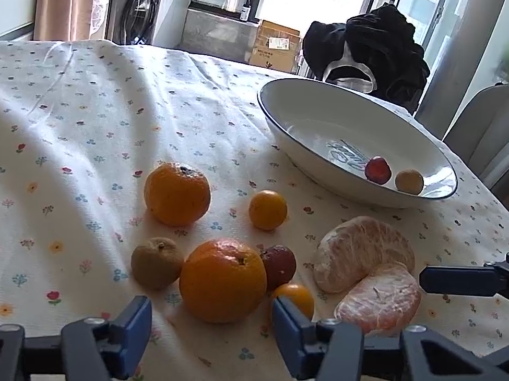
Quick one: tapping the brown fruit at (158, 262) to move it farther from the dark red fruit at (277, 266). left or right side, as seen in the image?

right

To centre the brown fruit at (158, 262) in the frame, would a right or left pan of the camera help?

left

